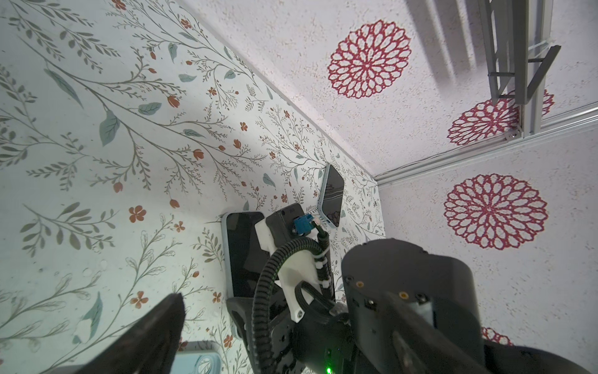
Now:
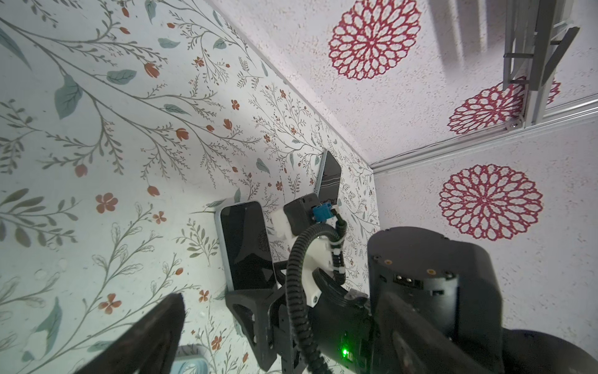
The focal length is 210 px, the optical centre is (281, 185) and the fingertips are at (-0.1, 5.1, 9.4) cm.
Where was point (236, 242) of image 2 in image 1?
[242, 249]
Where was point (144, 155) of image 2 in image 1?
[167, 173]
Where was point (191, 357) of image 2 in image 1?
[206, 352]
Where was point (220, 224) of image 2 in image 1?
[225, 232]
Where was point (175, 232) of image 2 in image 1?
[192, 240]
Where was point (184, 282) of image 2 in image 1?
[200, 284]
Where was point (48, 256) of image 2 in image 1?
[93, 257]
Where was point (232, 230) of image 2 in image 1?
[238, 238]
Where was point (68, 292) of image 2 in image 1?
[107, 288]
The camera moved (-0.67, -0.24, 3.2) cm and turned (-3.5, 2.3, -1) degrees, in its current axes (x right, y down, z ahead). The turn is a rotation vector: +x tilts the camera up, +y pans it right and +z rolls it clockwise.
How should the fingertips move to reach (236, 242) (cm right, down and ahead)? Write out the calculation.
Match in image 1: (242, 249)
Lens distortion: small
Without the rotation = (242, 249) rotated by (3.5, -2.3, 1) degrees = (233, 235)
Disparity in y = 235 − 242 = -7 px, too small to triangulate
Depth by eye ≈ 26.5 cm
Right of the camera ≈ -5.7 cm
Down from the camera ≈ 6.7 cm
From the fingertips = (right, down, depth) − fingertips = (-5.7, 6.7, 26.5) − (-0.1, 5.1, 9.4) = (-5.6, 1.6, 17.1) cm
Between the fingers? no
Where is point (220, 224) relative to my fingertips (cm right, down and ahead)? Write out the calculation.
Match in image 1: (225, 232)
Lens distortion: small
Without the rotation = (225, 232) rotated by (3.5, -2.3, 1) degrees = (216, 218)
Disparity in y = 218 − 224 = -6 px, too small to triangulate
Depth by eye ≈ 25.8 cm
Right of the camera ≈ -7.5 cm
Down from the camera ≈ 4.5 cm
From the fingertips = (right, down, depth) − fingertips = (-7.5, 4.5, 25.8) − (-0.1, 5.1, 9.4) = (-7.4, -0.6, 16.4) cm
Between the fingers? no
